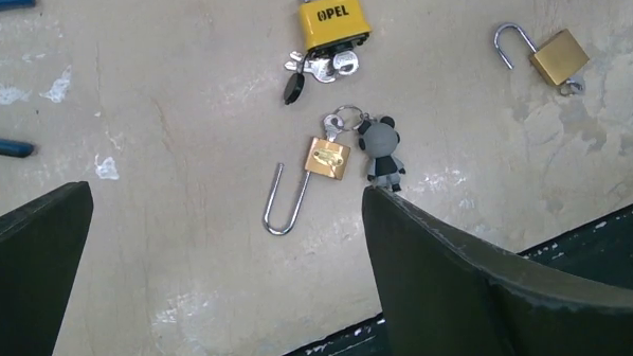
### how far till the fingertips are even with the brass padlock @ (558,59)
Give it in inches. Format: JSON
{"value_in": 7.5}

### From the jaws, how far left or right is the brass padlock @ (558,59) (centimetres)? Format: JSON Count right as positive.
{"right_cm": 25.3}

